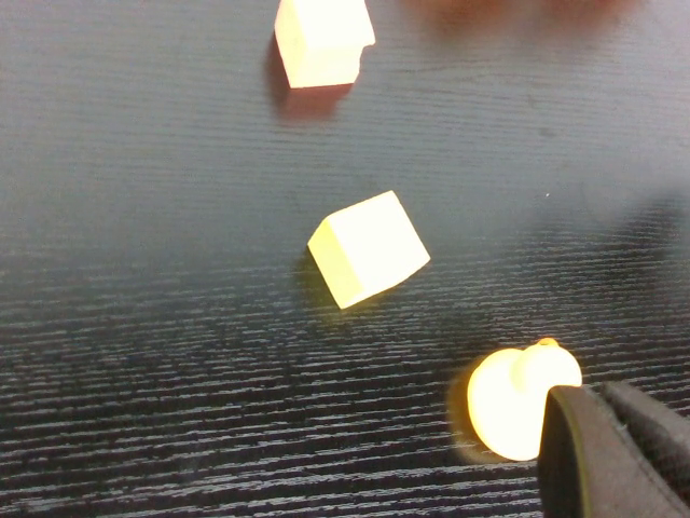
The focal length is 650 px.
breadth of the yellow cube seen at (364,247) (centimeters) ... 4.9
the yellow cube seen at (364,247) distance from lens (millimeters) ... 287
